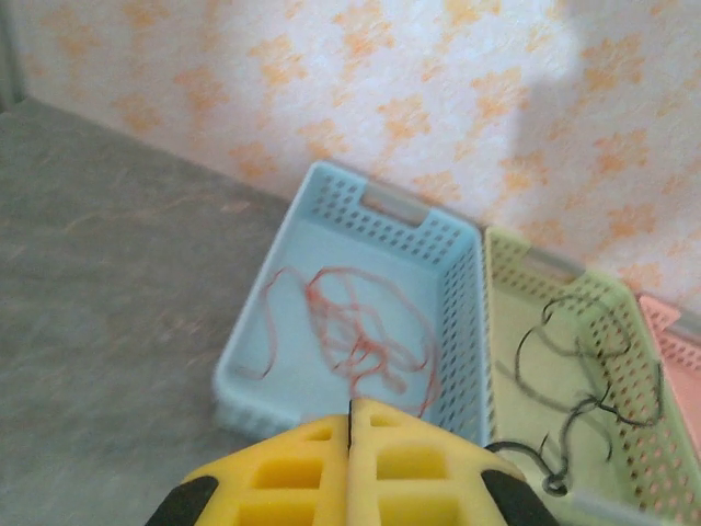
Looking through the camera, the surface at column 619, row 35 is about 14.4 inches away.
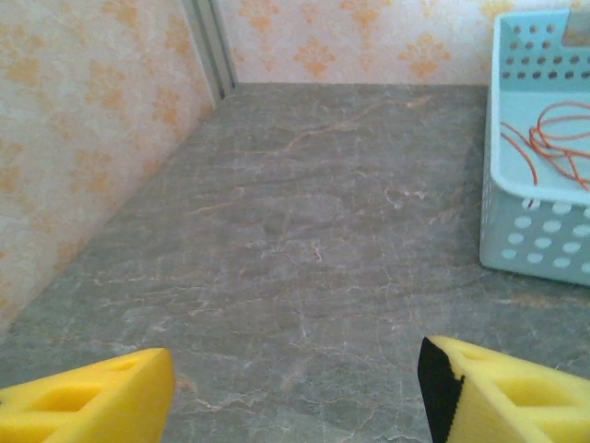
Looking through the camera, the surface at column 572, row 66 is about 14.9 inches away.
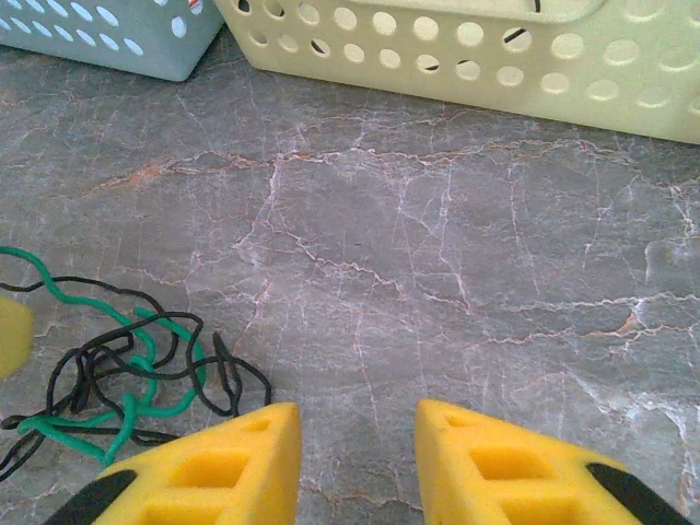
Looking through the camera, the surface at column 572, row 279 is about 5.4 inches away.
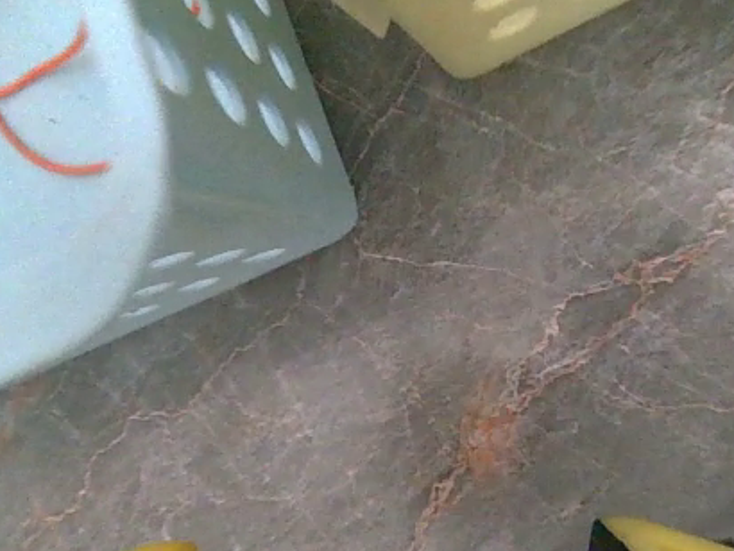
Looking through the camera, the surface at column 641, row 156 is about 5.1 inches away.
